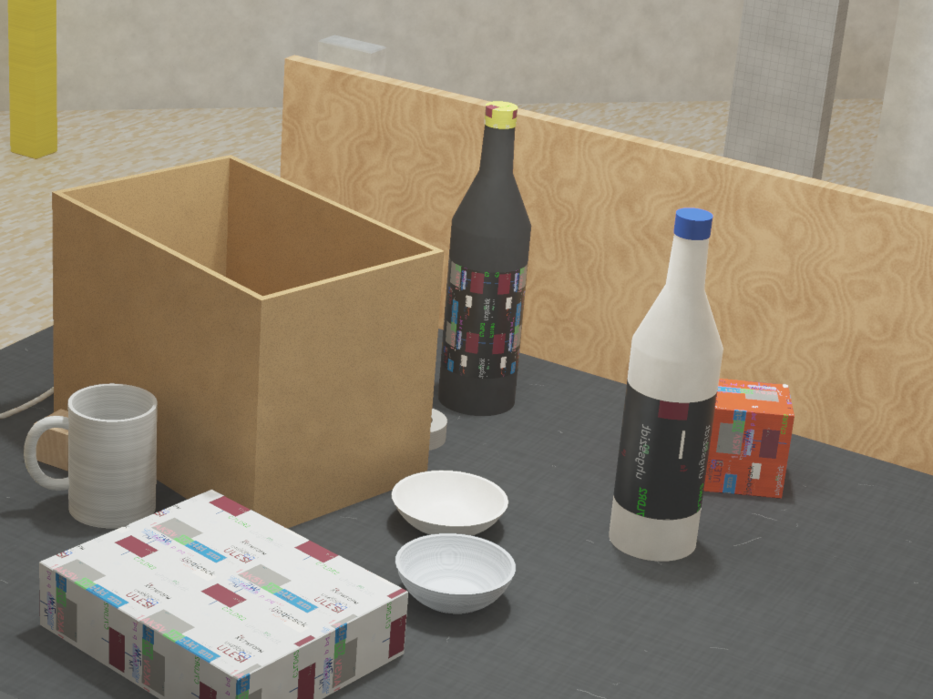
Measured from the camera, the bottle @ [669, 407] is 1.65 m away.
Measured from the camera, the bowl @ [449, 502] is 1.76 m away.
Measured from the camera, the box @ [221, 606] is 1.48 m away.
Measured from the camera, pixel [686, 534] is 1.70 m away.
